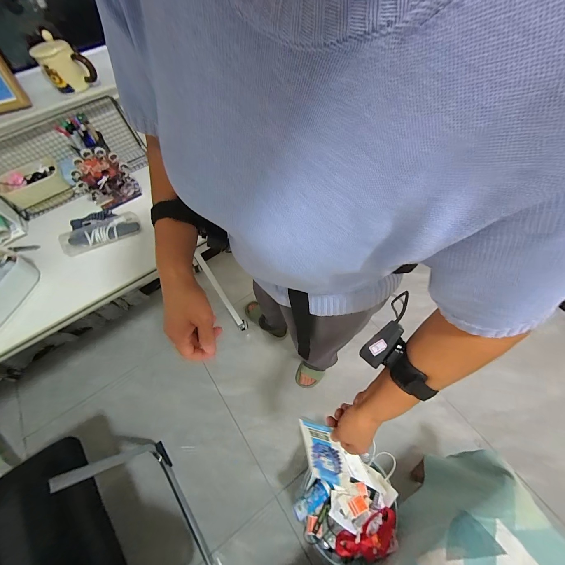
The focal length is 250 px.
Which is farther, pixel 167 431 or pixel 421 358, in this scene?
pixel 167 431

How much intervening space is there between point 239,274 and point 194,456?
88.1 centimetres

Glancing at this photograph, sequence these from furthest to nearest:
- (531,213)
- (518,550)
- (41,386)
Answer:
(41,386) → (518,550) → (531,213)

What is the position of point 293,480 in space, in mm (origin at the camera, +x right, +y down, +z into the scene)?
(42, 800, 1022)

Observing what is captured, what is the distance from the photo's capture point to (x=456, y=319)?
25.0cm

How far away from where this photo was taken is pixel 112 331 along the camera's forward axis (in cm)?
135.8

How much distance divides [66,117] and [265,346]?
43.69 inches

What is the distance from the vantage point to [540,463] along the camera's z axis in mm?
1032

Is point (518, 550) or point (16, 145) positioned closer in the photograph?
point (518, 550)

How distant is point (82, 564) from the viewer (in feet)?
1.958

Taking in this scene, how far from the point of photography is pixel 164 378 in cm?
123.4

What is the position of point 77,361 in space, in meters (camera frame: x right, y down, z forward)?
(-1.075, 0.415, 1.324)

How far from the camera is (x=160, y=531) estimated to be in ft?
3.047

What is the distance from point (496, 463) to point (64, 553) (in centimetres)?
105.8

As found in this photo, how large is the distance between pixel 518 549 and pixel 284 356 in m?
0.918

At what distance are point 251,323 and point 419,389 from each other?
3.555ft

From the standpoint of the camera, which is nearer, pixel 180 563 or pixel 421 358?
pixel 421 358

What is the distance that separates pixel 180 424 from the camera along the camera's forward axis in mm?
1189

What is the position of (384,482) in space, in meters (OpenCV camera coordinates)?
(0.316, 0.619, 0.781)

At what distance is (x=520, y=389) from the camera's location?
1.159 meters

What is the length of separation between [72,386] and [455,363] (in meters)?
1.648

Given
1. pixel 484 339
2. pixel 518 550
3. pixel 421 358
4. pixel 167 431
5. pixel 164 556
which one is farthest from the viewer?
pixel 167 431

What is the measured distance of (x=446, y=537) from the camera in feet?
1.880
